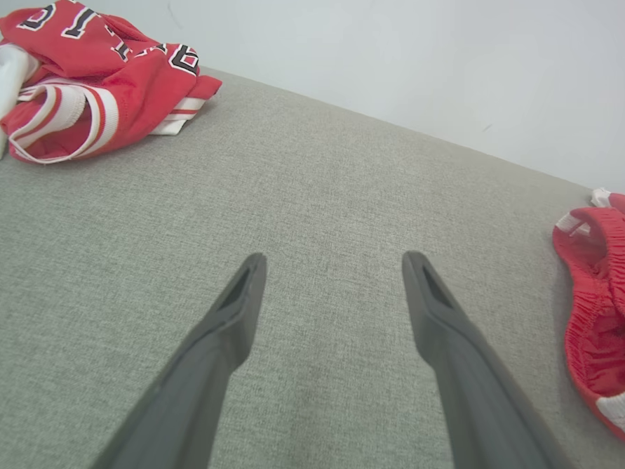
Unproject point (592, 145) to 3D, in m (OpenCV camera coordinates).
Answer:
(0.530, -0.170, 0.611)

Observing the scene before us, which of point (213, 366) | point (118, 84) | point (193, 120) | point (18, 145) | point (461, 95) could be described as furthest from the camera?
point (461, 95)

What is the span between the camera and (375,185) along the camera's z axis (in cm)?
29.6

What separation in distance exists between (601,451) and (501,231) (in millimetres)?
170

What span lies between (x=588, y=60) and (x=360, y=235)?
0.597 m

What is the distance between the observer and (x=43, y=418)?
13.9 centimetres

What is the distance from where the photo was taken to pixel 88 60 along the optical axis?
24.9 centimetres

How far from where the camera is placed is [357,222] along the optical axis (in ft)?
0.834

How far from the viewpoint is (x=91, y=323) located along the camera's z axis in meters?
0.169

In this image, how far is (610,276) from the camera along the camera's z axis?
223 millimetres

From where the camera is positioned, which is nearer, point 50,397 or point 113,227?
point 50,397

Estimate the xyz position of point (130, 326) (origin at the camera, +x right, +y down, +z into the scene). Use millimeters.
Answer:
(-91, 46, 171)

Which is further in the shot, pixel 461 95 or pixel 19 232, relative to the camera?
pixel 461 95

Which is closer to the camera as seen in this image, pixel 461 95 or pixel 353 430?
pixel 353 430

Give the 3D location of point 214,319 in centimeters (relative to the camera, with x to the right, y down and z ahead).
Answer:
(-2.4, 2.1, 8.3)

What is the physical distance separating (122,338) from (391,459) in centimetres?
14.3

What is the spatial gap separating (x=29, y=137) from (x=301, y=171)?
18.2 centimetres

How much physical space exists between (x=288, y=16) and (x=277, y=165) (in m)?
0.420

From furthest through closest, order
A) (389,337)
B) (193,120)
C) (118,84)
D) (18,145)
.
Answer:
(193,120)
(118,84)
(18,145)
(389,337)

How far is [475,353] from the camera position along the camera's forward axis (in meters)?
0.067

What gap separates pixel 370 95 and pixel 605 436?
584 mm

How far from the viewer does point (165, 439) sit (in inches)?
2.29

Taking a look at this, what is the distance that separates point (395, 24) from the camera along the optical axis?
1.836ft
